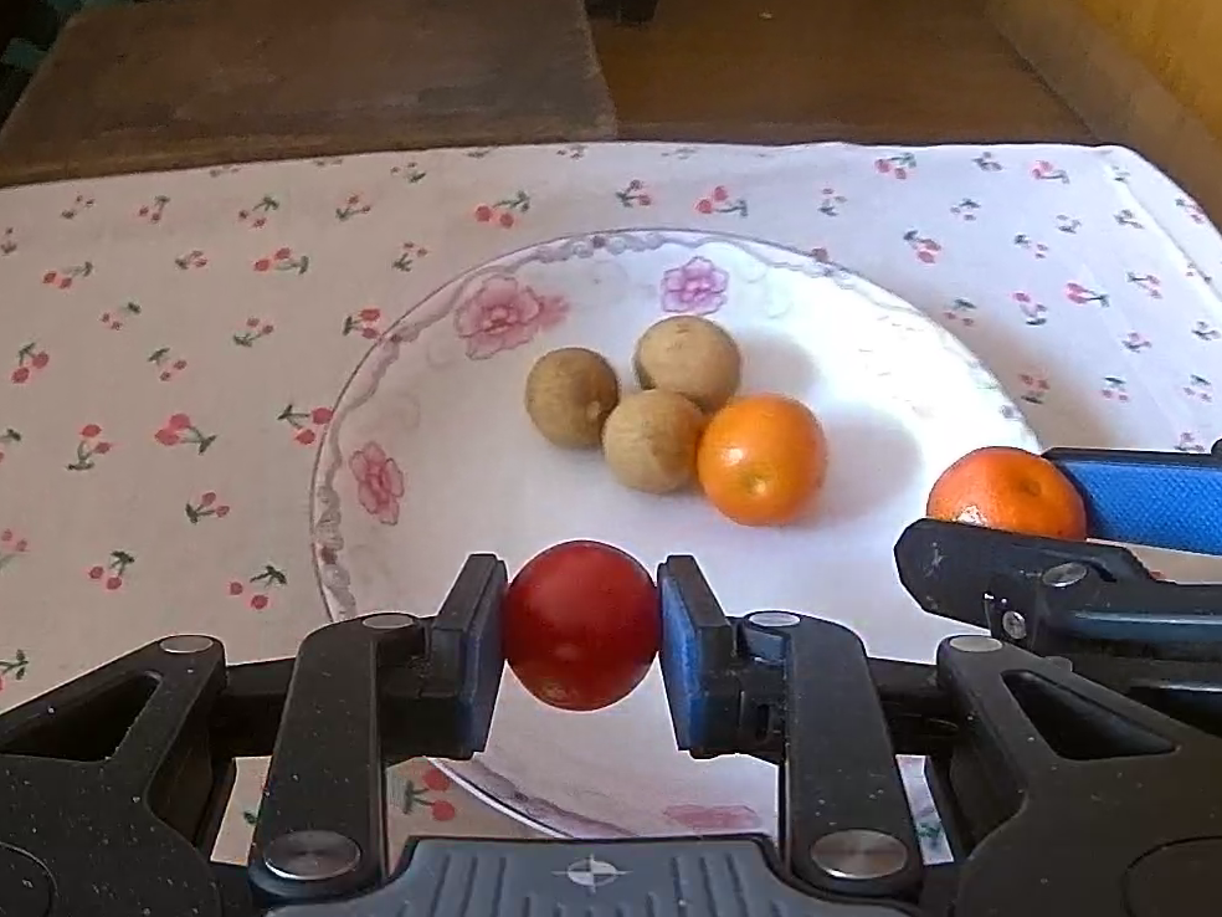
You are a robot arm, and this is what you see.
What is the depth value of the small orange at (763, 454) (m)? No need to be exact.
approx. 0.22 metres
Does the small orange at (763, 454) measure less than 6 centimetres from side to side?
yes
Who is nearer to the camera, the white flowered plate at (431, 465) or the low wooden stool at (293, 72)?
the white flowered plate
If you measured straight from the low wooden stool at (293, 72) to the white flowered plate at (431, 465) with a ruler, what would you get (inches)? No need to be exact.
approx. 9 inches
